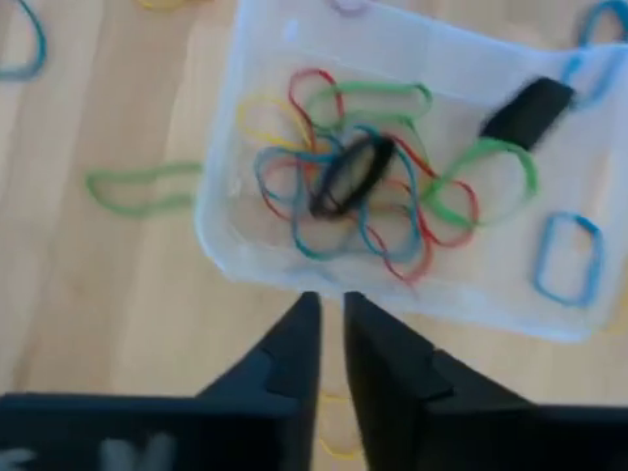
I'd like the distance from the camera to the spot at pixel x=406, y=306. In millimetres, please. 272
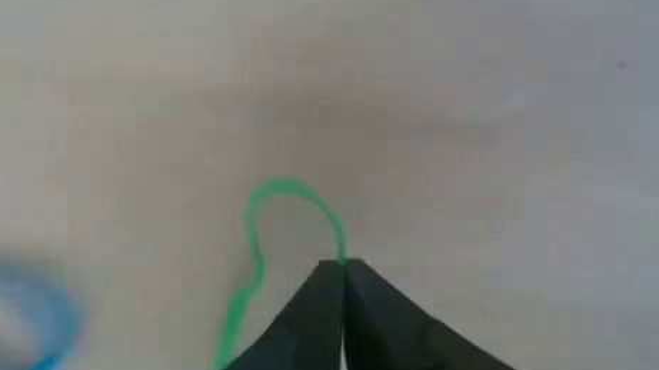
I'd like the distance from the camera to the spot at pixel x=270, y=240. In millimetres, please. 121
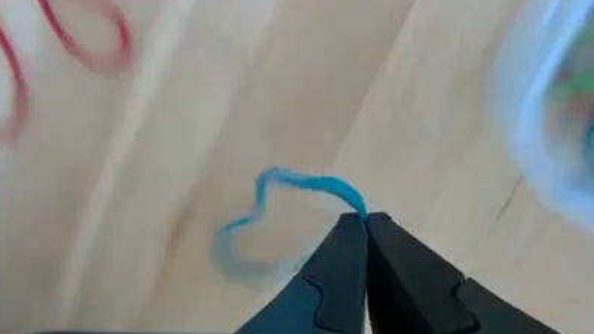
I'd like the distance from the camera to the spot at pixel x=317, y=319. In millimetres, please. 62
